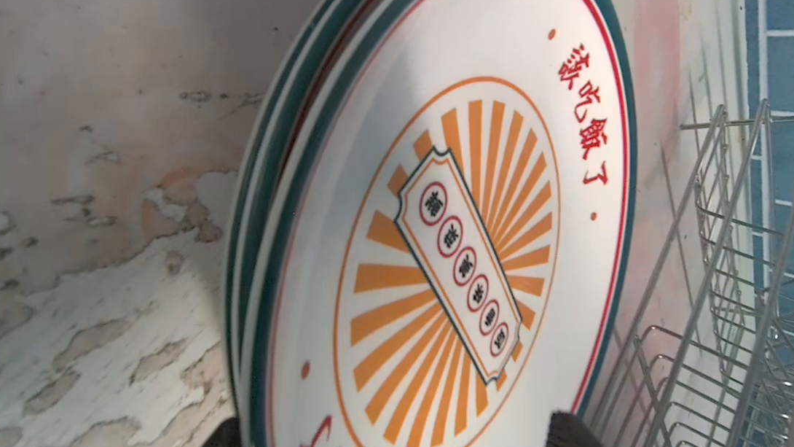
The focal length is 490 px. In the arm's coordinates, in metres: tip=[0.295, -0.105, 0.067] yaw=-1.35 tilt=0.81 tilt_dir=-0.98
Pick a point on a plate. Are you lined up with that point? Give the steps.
Plate: pixel (484, 60)
Where the gripper would land, going straight down: (322, 384)
Offset right in the picture ~ 0.070 m
Offset up in the picture ~ 0.064 m
Picture right, in the arm's axes = (cos(yaw), sin(yaw)) = (cos(-1.35), sin(-1.35)) = (0.219, -0.976)
Picture up, in the arm's axes = (-sin(yaw), cos(yaw)) = (0.976, 0.219)
Move = offset right * picture right + offset up * picture up = 0.070 * (0.219, -0.976) + 0.064 * (0.976, 0.219) = (0.078, -0.054) m
Goal = tip + move = (0.295, -0.105) + (0.078, -0.054) = (0.373, -0.159) m
Distance to move = sqrt(0.078**2 + (-0.054)**2) = 0.095 m
Lined up (within 0.02 m)? 0.095 >= 0.02, so no
